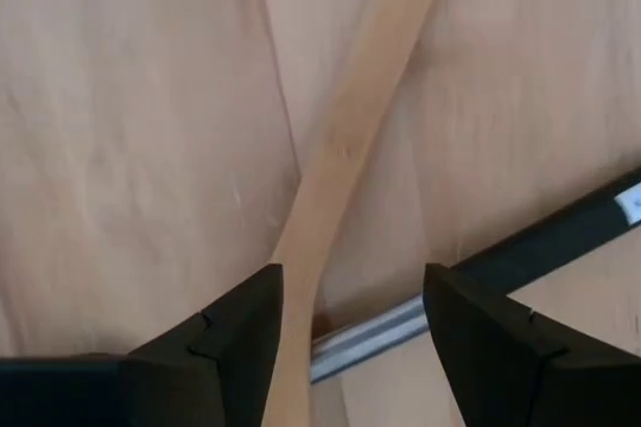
The axial distance from the jaws to the wooden spatula at [335, 154] is 0.050 m.
For a straight-on approach to the wooden spatula at [335, 154], shift the end effector 0.004 m left and 0.028 m up.
